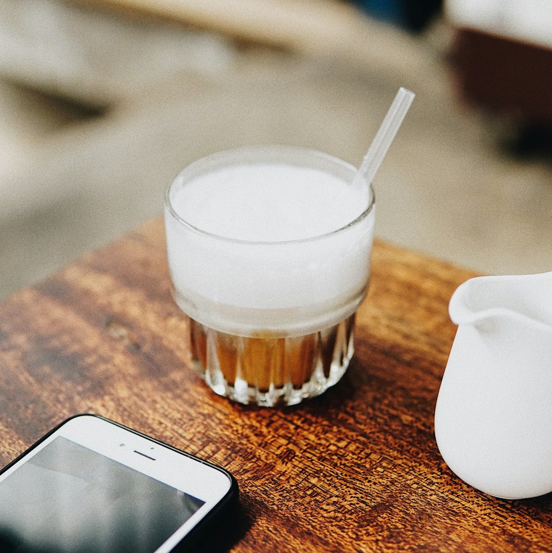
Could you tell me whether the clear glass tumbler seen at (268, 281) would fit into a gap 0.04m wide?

no

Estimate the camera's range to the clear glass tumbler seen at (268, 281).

0.382m

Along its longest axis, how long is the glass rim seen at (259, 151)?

0.088m

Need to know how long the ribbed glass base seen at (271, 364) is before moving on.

0.063m

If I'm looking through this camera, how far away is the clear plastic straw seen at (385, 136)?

0.412m

